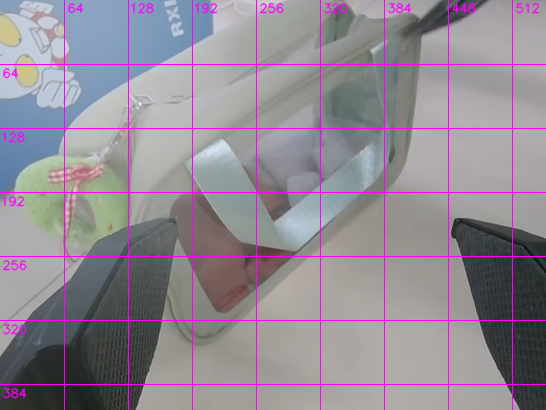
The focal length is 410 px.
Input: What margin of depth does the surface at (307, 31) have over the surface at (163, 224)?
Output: Around 17.9 centimetres, I think.
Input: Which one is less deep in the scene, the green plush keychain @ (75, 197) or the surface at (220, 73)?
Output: The green plush keychain @ (75, 197), it seems.
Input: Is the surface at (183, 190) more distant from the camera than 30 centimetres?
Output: no
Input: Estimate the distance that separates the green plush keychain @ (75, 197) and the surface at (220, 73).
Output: Close to 11.2 centimetres.
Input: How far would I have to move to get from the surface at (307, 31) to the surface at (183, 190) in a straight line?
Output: Close to 15.2 centimetres.
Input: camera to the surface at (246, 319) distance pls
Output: The surface at (246, 319) sits about 27.6 centimetres away.
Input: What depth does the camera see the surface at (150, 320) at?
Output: Somewhere near 8.1 centimetres.
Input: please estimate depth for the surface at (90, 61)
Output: Depth: 39.2 centimetres.
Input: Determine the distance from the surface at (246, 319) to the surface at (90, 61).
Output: approx 29.1 centimetres
